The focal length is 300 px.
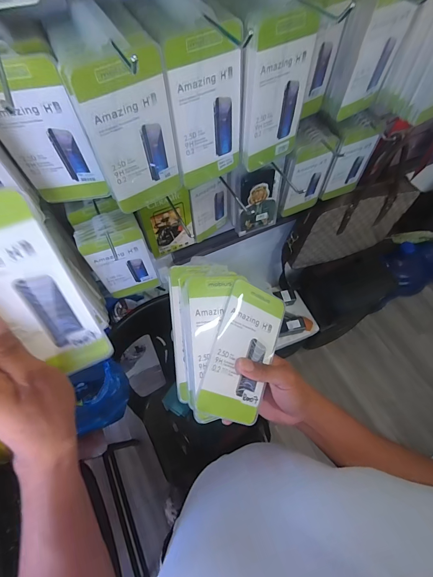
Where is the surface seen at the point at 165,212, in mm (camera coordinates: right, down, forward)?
(-87, -128, 502)

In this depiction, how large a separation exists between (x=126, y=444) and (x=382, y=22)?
4.595ft

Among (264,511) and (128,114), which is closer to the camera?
(264,511)

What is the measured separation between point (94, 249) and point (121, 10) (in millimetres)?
266

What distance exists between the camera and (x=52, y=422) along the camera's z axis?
0.242 metres

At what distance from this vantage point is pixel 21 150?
1.081ft

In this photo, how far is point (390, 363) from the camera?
1430mm

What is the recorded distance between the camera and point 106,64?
25.3cm

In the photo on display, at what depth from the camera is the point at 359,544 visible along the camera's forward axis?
18.8 cm

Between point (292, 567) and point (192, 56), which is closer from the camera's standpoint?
point (292, 567)

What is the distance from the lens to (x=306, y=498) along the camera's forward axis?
0.786 feet

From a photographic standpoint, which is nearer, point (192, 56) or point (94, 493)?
point (192, 56)

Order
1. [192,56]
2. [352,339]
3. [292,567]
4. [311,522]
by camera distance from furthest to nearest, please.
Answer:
[352,339]
[192,56]
[311,522]
[292,567]

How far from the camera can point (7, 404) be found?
0.728ft

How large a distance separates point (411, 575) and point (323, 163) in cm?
56.6

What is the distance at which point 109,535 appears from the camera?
0.844 m

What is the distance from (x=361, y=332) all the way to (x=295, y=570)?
4.885ft

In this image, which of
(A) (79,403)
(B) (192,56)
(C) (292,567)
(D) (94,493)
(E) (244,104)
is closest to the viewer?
(C) (292,567)

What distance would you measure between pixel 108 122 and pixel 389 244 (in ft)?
4.237

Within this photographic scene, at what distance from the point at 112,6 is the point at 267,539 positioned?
499 mm

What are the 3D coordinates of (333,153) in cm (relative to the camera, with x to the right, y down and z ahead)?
(21.7, -25.0, 54.8)

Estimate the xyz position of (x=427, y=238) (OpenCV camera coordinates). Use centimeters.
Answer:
(89.3, -21.2, 125.0)

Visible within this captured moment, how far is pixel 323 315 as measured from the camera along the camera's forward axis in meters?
1.193
